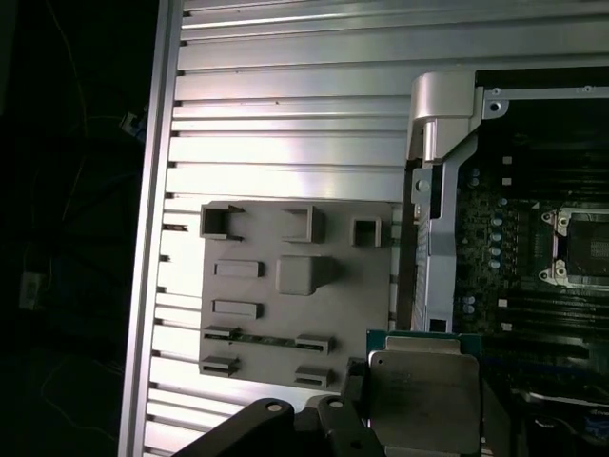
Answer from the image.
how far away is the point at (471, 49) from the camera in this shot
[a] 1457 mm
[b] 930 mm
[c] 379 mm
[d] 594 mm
c
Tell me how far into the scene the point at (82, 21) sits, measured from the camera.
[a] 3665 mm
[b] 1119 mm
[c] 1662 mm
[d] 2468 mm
c
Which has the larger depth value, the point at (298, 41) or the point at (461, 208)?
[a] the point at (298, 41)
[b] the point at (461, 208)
a
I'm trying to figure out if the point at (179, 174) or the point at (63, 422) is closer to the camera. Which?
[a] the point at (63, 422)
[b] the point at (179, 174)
b
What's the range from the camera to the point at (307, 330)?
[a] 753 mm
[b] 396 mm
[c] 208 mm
b
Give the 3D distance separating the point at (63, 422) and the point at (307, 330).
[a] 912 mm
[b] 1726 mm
b
